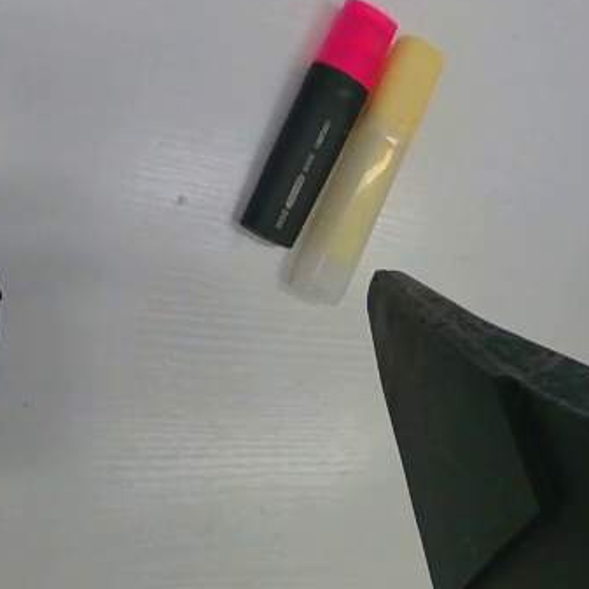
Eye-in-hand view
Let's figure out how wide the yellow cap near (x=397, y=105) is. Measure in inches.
Maybe 0.9 in.

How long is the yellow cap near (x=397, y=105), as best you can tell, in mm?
Roughly 41 mm.

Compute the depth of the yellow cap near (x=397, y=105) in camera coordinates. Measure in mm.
That's 281 mm.

